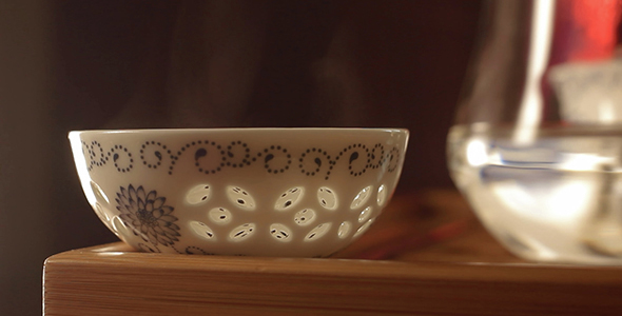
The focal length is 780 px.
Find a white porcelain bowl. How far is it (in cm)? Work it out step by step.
Pixel: (239, 185)
Opposite edges: (84, 189), (394, 185)
Apparent size = √((394 − 84)² + (189 − 185)²) = 310 px
Actual size ≈ 6.3 cm
Depth = focal length × actual size ÷ apparent size = 780 × 6.3 ÷ 310 = 15.9 cm
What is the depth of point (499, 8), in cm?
16.8
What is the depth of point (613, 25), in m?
0.151
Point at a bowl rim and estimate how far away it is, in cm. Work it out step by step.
Pixel: (255, 131)
Opposite edges: (69, 134), (407, 131)
Apparent size = √((407 − 69)² + (134 − 131)²) = 338 px
Actual size ≈ 6.7 cm
Depth = focal length × actual size ÷ apparent size = 780 × 6.7 ÷ 338 = 15.5 cm
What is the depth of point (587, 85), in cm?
15.8
